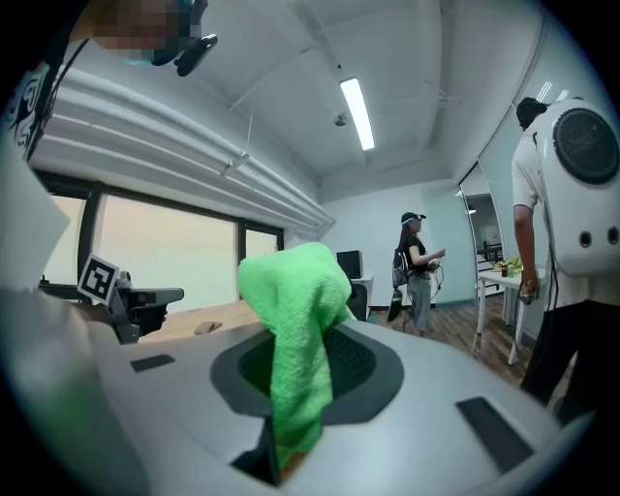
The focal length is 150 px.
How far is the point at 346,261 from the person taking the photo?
2698 millimetres

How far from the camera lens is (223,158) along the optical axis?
113.2 centimetres

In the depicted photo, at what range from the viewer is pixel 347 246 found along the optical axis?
10.172 feet

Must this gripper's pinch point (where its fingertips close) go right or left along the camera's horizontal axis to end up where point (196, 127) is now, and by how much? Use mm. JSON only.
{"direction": "left", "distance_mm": 823}

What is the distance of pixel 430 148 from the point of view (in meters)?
2.17

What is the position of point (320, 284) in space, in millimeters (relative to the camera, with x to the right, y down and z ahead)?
(6, 24, 84)

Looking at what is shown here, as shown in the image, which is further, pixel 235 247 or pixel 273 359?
pixel 235 247

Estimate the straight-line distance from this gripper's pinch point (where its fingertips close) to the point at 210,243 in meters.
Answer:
1.86

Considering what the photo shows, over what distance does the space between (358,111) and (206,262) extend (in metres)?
2.66

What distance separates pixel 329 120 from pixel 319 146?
0.61m

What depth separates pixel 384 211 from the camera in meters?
2.74

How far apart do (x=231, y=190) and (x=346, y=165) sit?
8.605 feet

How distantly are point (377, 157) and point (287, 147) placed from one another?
1.92 metres

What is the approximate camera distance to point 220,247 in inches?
65.05

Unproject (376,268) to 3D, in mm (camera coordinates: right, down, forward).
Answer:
(1349, 519, 2804)

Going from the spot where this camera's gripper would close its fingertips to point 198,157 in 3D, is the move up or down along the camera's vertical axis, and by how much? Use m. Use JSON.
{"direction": "up", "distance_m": 0.843}

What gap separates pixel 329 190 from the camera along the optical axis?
3297 millimetres

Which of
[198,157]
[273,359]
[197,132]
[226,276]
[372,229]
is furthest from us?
[372,229]

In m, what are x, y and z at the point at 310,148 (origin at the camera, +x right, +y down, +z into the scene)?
(0.006, -1.883, 2.605)

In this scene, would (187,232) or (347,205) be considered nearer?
(187,232)

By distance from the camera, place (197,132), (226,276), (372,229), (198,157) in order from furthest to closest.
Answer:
(372,229)
(226,276)
(198,157)
(197,132)

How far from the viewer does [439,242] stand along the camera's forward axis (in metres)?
2.28

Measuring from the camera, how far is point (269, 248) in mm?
2422

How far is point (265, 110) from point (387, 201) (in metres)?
2.73

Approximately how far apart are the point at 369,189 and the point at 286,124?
2.04 metres

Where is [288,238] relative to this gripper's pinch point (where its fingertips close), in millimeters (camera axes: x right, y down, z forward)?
(-416, -142, 2679)
